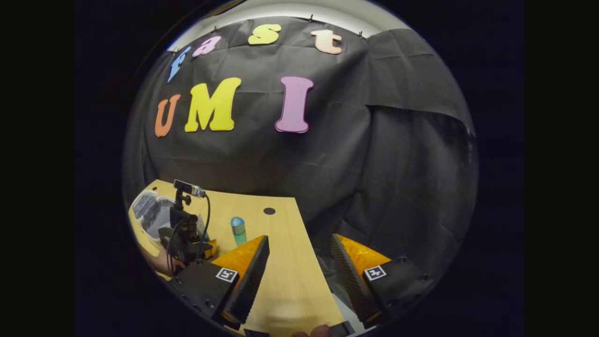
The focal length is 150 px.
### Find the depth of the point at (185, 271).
5.8 cm.

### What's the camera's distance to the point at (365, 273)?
6.7 cm.

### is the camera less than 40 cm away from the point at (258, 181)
No.

